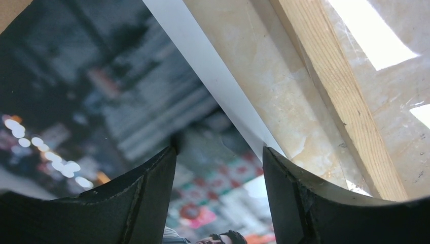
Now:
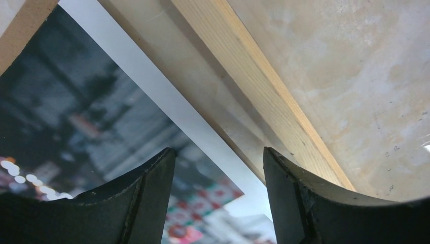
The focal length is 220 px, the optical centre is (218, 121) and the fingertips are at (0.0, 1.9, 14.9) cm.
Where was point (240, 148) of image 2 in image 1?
[271, 120]
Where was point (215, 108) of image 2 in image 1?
[251, 71]
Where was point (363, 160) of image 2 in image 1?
[397, 141]
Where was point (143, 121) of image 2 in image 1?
[170, 81]
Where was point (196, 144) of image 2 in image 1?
[225, 112]
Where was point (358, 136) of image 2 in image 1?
[395, 114]
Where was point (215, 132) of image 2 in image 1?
[248, 99]
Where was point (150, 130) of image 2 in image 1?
[176, 92]
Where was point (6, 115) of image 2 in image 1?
[18, 65]
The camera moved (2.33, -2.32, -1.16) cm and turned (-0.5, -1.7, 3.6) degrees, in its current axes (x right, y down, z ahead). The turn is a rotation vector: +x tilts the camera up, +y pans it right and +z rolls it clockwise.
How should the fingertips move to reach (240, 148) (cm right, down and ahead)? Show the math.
Same point in image 1: (271, 120)
Lens distortion: small
Corrected for the turn = (271, 120) rotated by (0.5, 1.7, -3.6) degrees = (278, 115)
Shift in x = 278 - 240 = 38 px
Pixels from centre = 278 - 218 = 60 px
Depth = (focal length * move right - pixels from centre * move ahead) / shift = (220 * 2.33 - 60 * (-1.16)) / 38 = (512.6 - (-69.6)) / 38 = 582.2 / 38 = 15.3 cm
Right of the camera = (x - centre x) * depth / focal length = (240 - 218) * 15.3 / 220 = 1.5 cm
Down from the camera = (y - centre y) * depth / focal length = (148 - 121) * 15.3 / 220 = 1.9 cm
From the fingertips = (right, down, depth) - fingertips = (1.5, 1.9, 15.3) - (0.0, 1.9, 14.9) = (1.5, 0.0, 0.4) cm
Between the fingers? yes
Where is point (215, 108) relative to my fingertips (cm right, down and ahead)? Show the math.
Same point in image 1: (251, 71)
Lens distortion: small
Corrected for the turn = (251, 71) rotated by (0.5, 1.7, -3.6) degrees = (254, 67)
Shift in y = 67 - 108 = -41 px
Pixels from centre = 67 - 121 = -54 px
Depth = (focal length * move down - pixels from centre * move ahead) / shift = (220 * (-2.32) - (-54) * (-1.16)) / (-41) = (-510.4 - 62.64) / (-41) = -573.04 / (-41) = 14.0 cm
Right of the camera = (x - centre x) * depth / focal length = (215 - 218) * 14.0 / 220 = -0.2 cm
Down from the camera = (y - centre y) * depth / focal length = (108 - 121) * 14.0 / 220 = -0.8 cm
From the fingertips = (right, down, depth) - fingertips = (-0.2, -0.8, 14.0) - (0.0, 1.9, 14.9) = (-0.2, -2.7, -0.9) cm
Between the fingers? no
